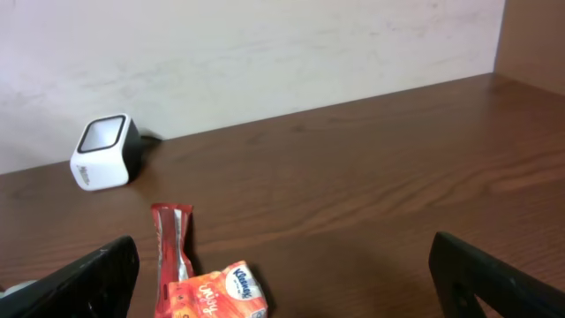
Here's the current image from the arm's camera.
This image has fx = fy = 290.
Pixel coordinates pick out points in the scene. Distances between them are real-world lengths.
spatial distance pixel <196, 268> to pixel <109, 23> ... 43.4 cm.
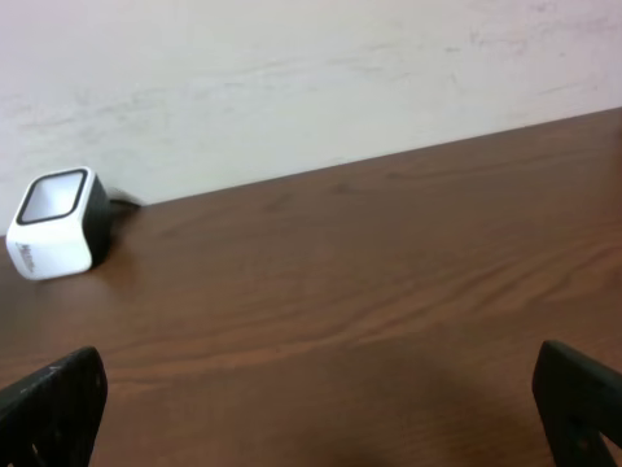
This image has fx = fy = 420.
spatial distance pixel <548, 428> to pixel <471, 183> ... 44.8 cm.
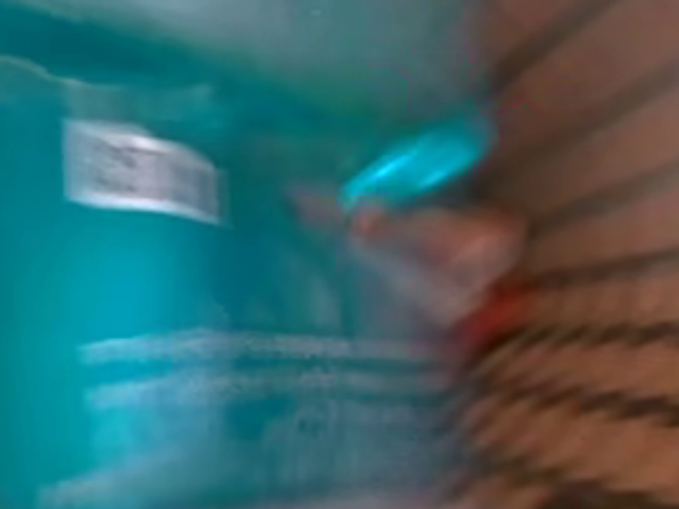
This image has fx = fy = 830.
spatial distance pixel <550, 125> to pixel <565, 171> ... 2.0 cm.
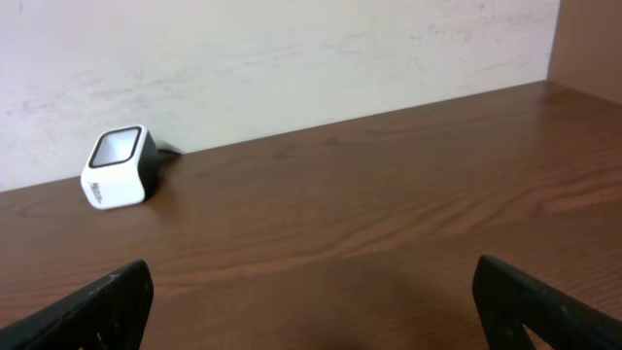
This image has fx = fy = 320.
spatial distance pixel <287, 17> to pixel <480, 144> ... 35.9 cm.
